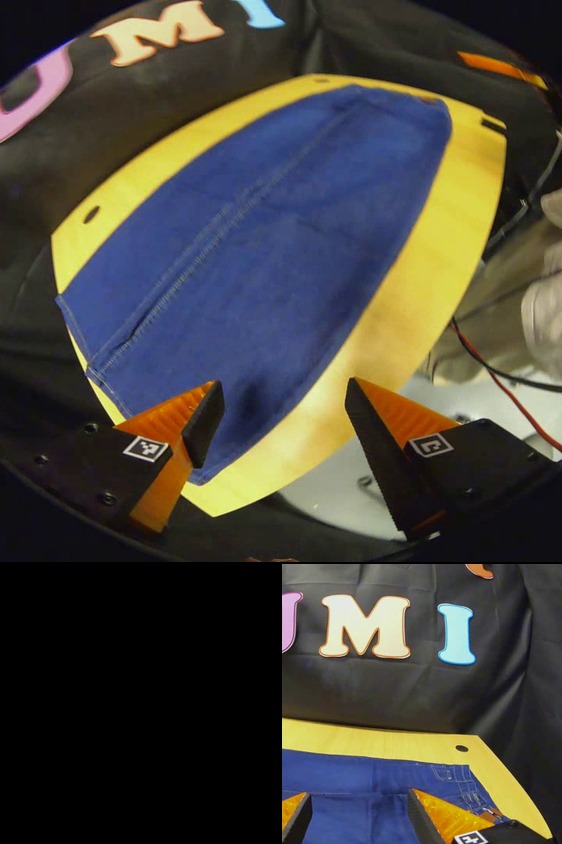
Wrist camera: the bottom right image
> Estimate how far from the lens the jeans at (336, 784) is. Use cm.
40.5 cm
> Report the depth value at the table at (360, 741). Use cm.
66.0 cm
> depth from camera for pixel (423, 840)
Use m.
0.090 m
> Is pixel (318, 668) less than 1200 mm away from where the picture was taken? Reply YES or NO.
YES
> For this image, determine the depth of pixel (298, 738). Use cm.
58.3 cm
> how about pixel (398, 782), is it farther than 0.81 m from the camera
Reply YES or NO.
NO
